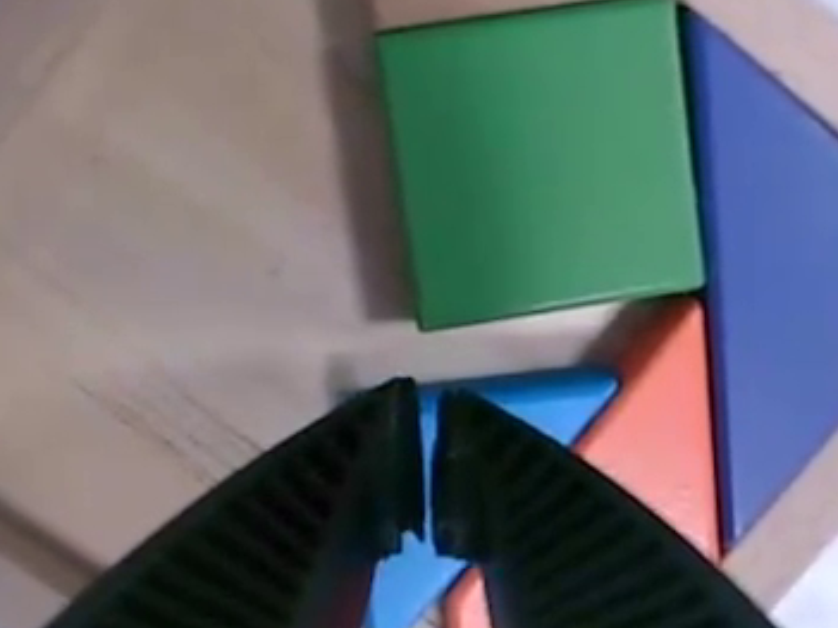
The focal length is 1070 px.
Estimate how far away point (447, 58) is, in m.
0.121
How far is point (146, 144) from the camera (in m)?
0.128
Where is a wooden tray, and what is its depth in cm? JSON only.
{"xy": [115, 263], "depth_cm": 13.1}
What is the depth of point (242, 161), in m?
0.129
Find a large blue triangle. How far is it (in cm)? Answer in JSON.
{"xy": [832, 268], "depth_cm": 12.9}
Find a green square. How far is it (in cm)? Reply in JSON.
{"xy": [538, 120], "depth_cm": 12.3}
